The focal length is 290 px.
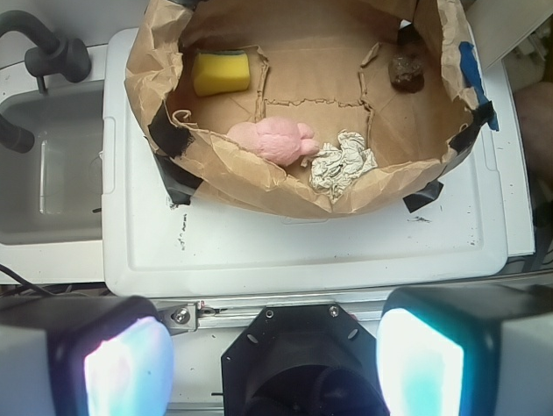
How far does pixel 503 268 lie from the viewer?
0.940 ft

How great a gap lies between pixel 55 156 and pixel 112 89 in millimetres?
107

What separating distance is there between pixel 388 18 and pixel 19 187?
1.485 ft

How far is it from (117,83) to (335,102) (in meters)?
0.234

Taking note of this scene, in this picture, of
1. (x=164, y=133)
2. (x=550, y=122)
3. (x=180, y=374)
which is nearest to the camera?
(x=164, y=133)

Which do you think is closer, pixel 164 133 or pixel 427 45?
pixel 164 133

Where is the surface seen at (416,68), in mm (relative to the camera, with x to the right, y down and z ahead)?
(133, -132, 272)

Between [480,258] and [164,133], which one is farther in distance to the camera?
[480,258]

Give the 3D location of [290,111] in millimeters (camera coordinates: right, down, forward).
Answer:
(14, -98, 295)

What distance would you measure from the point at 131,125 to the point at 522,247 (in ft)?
1.399

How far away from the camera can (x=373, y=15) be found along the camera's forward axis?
28.9 centimetres

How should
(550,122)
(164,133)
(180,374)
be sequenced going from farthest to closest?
(550,122) → (180,374) → (164,133)

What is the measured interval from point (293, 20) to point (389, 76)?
116 mm

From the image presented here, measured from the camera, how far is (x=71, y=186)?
0.310 meters

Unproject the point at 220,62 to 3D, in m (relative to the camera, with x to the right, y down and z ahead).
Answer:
(-0.053, -0.139, 0.273)

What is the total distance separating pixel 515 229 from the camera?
288mm

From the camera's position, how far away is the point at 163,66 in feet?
0.654

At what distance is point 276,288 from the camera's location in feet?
0.902

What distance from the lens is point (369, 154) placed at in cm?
25.5

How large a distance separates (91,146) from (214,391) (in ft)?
0.958

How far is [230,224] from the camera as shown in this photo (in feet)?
0.923

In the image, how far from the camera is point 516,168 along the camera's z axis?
29.7 centimetres
